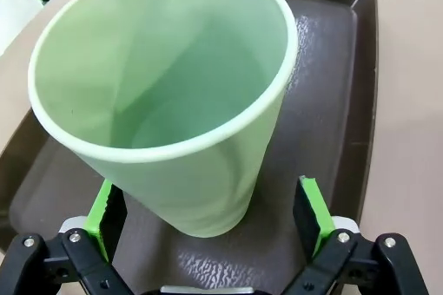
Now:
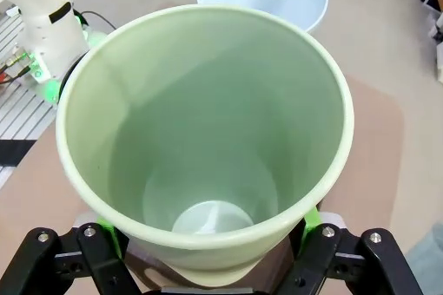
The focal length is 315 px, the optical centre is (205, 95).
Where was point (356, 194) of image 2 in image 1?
[429, 103]
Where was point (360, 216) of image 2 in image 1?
out of view
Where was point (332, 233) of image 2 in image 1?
on the gripper
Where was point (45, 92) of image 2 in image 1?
hidden
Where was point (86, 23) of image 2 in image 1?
out of view
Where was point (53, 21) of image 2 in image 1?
out of view
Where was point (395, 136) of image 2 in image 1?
out of view
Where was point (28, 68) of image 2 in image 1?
out of view
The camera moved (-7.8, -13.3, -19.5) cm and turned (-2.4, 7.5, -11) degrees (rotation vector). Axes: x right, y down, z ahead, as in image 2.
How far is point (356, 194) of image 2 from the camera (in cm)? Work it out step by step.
Same point in image 1: (429, 103)
Lens distortion: too large to triangulate
Depth by eye ≈ 47.2 cm
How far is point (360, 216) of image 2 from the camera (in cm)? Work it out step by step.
Same point in image 1: out of view, so can't triangulate
Depth by eye ≈ 45.0 cm
